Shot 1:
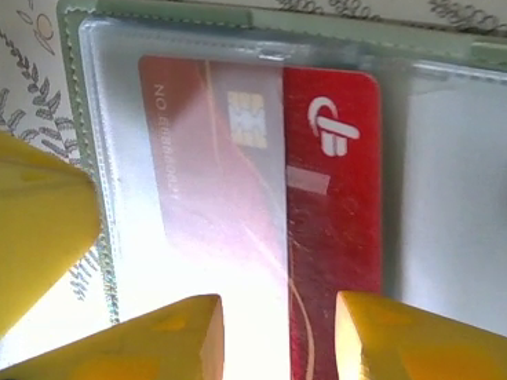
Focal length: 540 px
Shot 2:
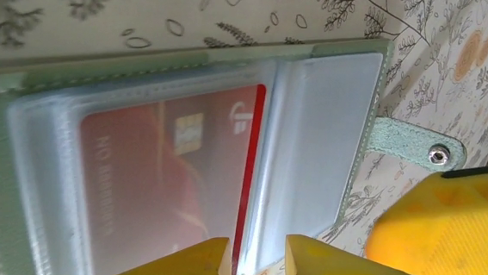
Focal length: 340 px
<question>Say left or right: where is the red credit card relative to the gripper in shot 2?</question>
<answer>Left</answer>
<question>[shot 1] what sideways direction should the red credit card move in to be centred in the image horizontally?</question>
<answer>Left</answer>
